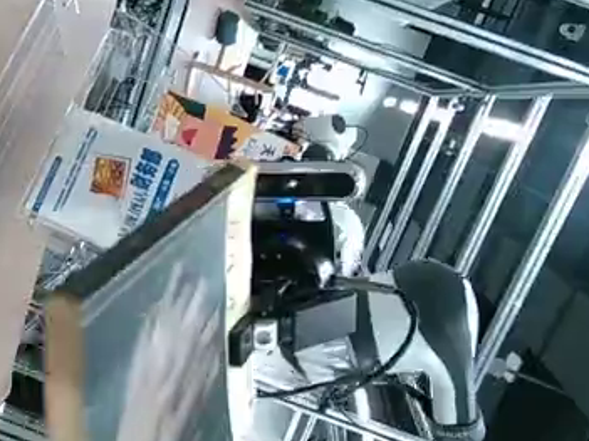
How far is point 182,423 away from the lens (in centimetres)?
29.5

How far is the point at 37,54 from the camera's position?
899 mm

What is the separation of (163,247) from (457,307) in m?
0.42

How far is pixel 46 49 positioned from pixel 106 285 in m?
0.83

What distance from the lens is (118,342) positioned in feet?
0.71

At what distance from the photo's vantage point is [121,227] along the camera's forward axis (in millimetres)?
840

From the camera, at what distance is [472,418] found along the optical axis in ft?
2.14

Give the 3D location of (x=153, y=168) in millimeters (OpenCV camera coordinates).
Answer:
(-191, -70, 872)

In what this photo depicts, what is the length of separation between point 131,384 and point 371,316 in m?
0.38

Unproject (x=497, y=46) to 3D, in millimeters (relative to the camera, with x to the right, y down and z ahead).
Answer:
(513, -444, 1797)

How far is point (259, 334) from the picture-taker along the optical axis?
1.417 ft

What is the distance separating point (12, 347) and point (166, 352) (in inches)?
44.36

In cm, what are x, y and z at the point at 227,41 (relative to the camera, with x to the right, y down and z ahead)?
(-25.6, -66.5, 247.0)

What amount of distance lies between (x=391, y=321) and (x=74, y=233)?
0.44m

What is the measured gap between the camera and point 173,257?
26.5 centimetres

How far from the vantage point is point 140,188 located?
861 mm

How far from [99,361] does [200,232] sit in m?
0.10

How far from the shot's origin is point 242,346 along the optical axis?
15.84 inches

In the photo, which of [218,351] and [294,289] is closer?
[218,351]
